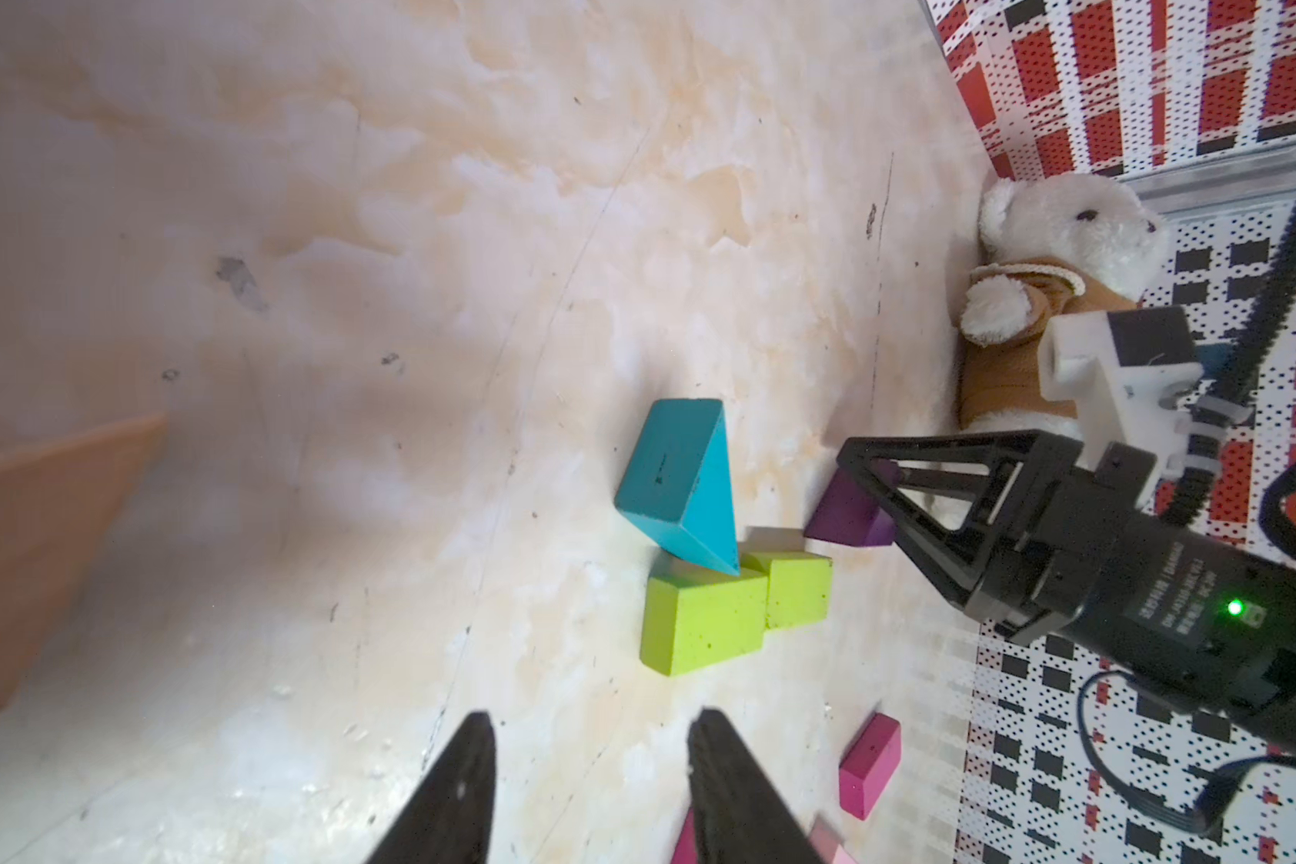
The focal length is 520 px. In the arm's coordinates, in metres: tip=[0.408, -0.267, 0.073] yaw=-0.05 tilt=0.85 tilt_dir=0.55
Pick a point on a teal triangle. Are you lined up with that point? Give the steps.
Teal triangle: pixel (682, 477)
Spot straight below the gripper: (441, 647)
Gap right in the image ~ 0.067 m
Gap up in the image ~ 0.039 m
Image right, in the arm's axes = (cos(yaw), sin(yaw)) = (cos(-0.05), sin(-0.05)) = (0.999, -0.050)
Image up, in the arm's axes = (-sin(yaw), cos(yaw)) = (0.050, 0.999)
Move = gap right * image right + gap up * image up = 0.067 * (0.999, -0.050) + 0.039 * (0.050, 0.999) = (0.069, 0.036) m
Goal = tip + move = (0.408, -0.267) + (0.069, 0.036) = (0.477, -0.231) m
Length of the move = sqrt(0.069**2 + 0.036**2) = 0.078 m
Lined up (within 0.02 m)? 0.078 >= 0.02, so no
